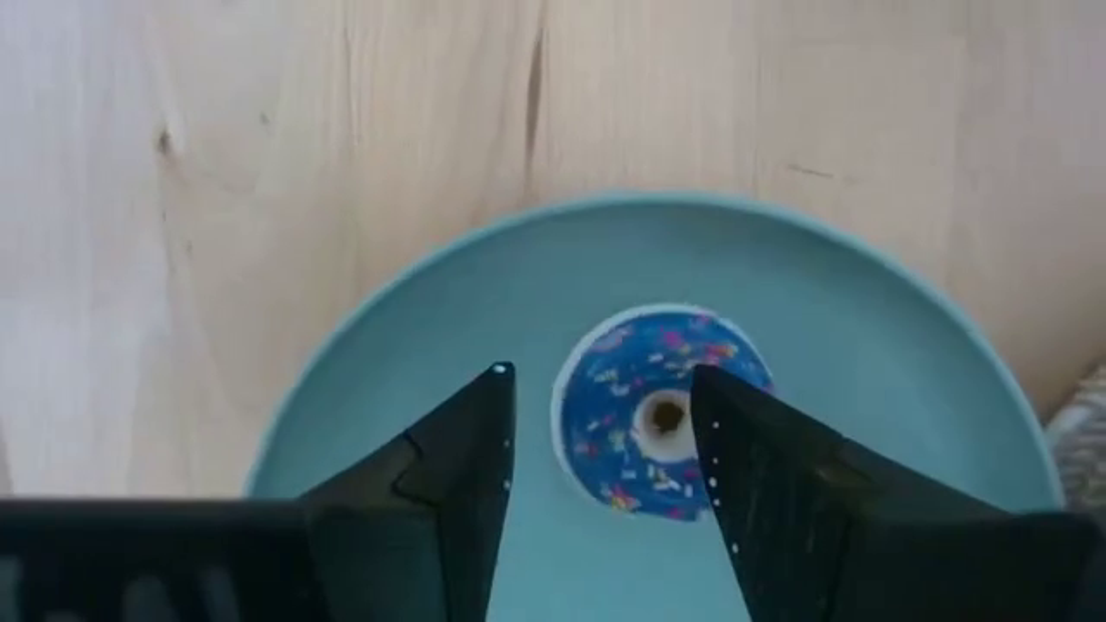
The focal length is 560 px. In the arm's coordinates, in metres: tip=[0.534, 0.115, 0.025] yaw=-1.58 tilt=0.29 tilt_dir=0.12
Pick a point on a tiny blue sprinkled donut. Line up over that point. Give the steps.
Tiny blue sprinkled donut: at (657, 412)
Going straight down, the gripper lands at: (602, 400)
Error right in the image: about 0.012 m
Error up in the image: about -0.003 m
Image right, in the arm's axes = (cos(yaw), sin(yaw)) = (cos(-1.58), sin(-1.58)) = (-0.009, -1.000)
Image up, in the arm's axes = (-sin(yaw), cos(yaw)) = (1.000, -0.009)
Move = error right * image right + error up * image up = 0.012 * (-0.009, -1.000) + (-0.003) * (1.000, -0.009) = (-0.003, -0.012) m
Goal = tip + move = (0.534, 0.115) + (-0.003, -0.012) = (0.531, 0.103) m
Length of the move = sqrt((-0.003)^2 + (-0.012)^2) = 0.012 m
Lined up before the move (within 0.02 m)? 0.012 < 0.02, so yes
